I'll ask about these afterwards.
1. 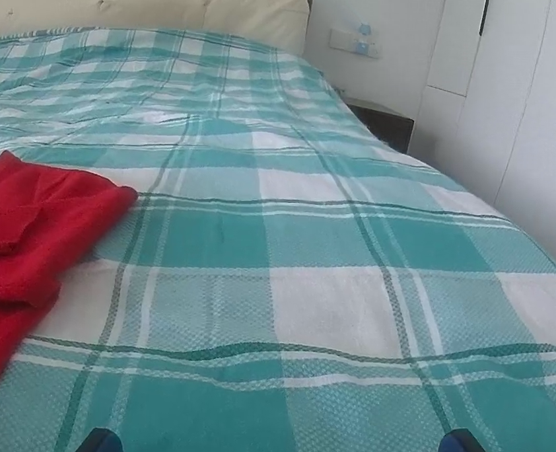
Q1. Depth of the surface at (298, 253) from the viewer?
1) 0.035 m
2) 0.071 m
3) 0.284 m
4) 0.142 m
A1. 3

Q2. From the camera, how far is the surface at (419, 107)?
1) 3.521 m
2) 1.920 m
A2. 2

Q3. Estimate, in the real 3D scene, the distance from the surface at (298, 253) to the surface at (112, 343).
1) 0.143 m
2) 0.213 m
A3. 1

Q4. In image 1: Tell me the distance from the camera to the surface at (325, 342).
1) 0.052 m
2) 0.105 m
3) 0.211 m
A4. 3

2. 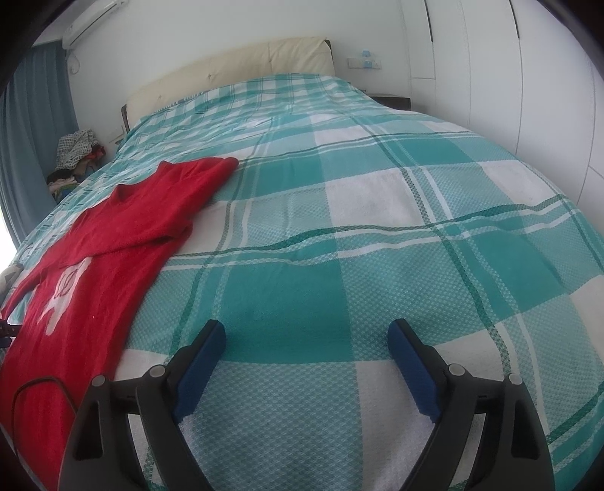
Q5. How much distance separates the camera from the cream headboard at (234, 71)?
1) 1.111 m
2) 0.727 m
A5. 1

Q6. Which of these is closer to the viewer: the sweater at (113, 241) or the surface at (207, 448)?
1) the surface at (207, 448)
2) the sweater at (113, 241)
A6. 1

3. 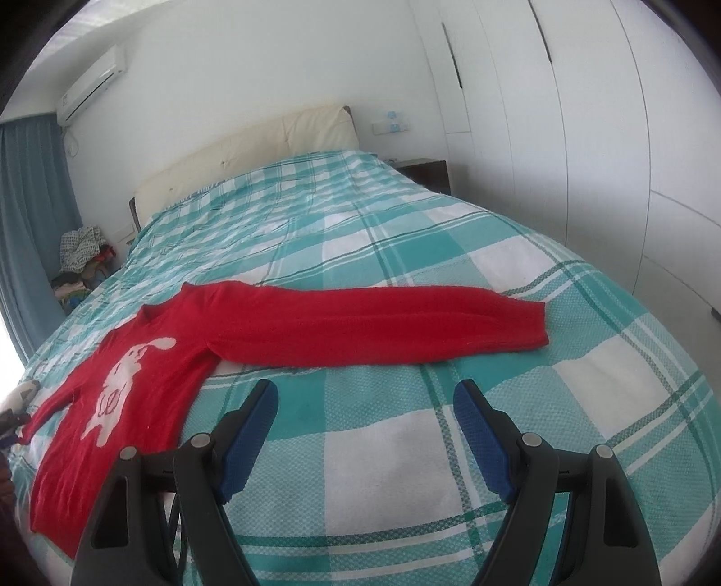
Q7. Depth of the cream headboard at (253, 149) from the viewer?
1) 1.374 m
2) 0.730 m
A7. 1

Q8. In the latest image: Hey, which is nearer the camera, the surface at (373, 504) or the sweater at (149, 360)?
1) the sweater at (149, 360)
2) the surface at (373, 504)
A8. 2

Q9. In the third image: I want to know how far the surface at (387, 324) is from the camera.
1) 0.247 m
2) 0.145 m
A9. 1

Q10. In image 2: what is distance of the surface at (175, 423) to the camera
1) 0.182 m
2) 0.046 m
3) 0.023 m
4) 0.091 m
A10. 2

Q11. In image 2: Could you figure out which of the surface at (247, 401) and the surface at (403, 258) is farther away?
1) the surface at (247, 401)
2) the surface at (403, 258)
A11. 2

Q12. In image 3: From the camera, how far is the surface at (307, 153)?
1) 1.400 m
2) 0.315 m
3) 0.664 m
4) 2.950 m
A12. 1

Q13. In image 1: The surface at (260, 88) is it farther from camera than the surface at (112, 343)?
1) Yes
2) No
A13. 1

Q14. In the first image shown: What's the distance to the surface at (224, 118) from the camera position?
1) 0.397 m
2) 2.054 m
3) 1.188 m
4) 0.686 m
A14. 4

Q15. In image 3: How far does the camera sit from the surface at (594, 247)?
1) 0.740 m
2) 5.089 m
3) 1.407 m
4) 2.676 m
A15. 1

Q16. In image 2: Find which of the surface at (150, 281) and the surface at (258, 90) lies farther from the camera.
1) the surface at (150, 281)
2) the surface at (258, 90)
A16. 2

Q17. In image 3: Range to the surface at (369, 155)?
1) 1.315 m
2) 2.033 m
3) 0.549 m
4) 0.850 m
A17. 1

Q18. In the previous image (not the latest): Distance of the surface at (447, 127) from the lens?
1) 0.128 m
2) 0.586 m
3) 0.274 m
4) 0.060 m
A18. 3

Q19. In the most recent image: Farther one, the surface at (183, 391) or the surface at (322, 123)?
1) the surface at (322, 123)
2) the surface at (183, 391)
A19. 1

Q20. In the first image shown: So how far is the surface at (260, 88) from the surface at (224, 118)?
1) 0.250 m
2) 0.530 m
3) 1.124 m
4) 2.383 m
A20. 2

